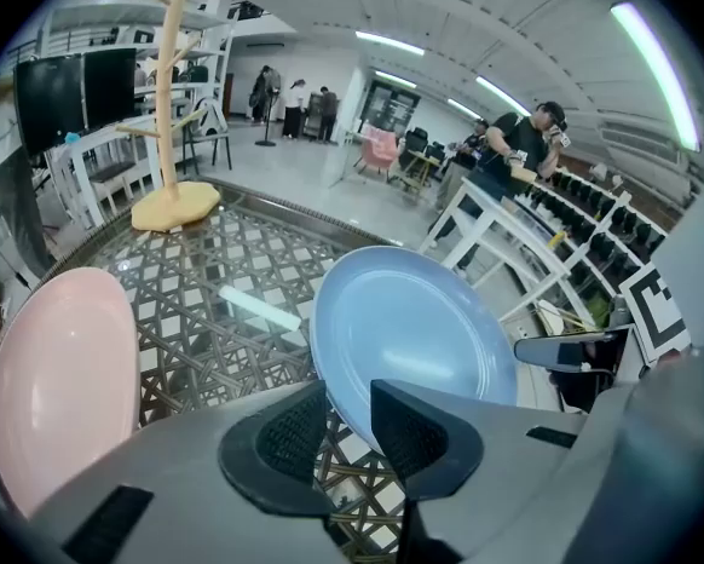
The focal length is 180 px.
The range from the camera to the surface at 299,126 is 355.5 cm.
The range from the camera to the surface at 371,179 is 294.3 cm.
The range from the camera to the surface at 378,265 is 19.7 cm.
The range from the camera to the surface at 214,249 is 21.4 cm.
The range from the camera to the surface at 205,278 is 18.3 cm.
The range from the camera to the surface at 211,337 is 14.7 cm.
